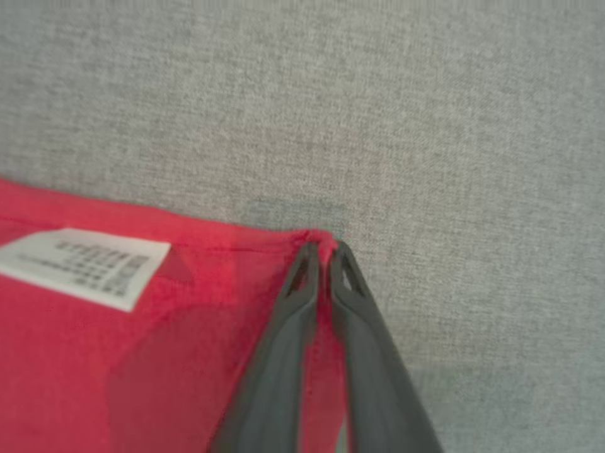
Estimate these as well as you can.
From the camera's point of view, is pixel (475,119) more than 50 millimeters away?
yes
What's the depth of pixel (84,384) in this frame?
Looks like 93 millimeters.
What's the depth of pixel (0,234) in this frame?
Approximately 88 millimeters.
How far from the camera would you say pixel (65,229) is?
87 millimeters or so.
